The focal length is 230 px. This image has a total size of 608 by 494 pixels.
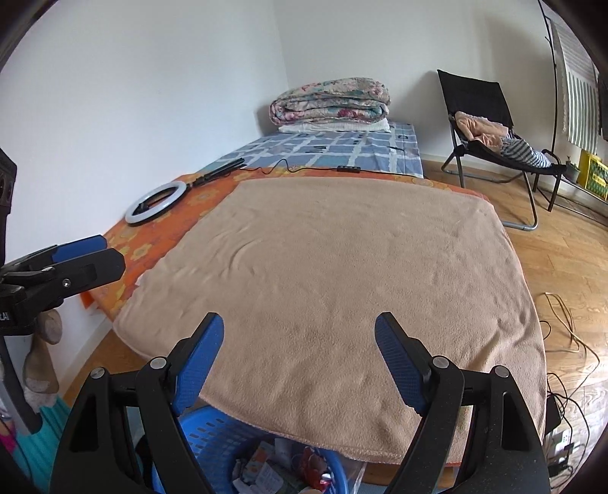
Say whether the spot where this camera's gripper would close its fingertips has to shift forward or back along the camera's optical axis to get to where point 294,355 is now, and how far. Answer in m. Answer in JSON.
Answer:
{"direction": "forward", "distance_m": 0.101}

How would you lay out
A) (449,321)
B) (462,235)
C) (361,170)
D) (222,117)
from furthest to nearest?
(222,117) > (361,170) > (462,235) > (449,321)

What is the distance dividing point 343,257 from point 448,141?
160.4 centimetres

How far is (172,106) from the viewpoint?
29.35 inches

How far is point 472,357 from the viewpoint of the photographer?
0.598 ft

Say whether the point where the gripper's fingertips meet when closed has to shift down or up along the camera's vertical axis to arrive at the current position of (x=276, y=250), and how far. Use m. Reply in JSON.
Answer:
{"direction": "up", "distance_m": 0.040}

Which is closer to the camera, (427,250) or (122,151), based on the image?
(427,250)

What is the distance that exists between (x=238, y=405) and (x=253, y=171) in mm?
665

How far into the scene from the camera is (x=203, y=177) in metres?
0.70

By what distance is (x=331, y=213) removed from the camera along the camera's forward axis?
16.81 inches

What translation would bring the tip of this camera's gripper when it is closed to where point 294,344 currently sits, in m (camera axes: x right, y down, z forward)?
(-0.006, 0.063, 0.111)

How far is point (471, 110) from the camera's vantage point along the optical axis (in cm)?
92.8

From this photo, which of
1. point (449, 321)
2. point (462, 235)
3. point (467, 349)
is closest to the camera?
point (467, 349)

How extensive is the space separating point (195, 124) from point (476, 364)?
1208 millimetres

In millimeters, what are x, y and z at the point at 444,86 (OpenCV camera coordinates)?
(918, -1050, 981)

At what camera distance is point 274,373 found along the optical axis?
216 mm

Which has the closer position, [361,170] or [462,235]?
[462,235]

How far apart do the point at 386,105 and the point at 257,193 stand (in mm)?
981

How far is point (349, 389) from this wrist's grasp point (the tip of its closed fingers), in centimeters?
12.3

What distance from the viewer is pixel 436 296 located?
0.26m

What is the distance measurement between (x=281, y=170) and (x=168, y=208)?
0.35m

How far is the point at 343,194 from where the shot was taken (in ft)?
1.56

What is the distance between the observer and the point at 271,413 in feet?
0.60

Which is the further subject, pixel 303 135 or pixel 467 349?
pixel 303 135

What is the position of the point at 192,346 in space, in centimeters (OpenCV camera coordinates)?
(-4.2, 3.7, 8.1)

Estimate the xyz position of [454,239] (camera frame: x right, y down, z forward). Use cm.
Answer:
(26.0, -2.2, 33.0)

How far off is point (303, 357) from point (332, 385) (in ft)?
0.14
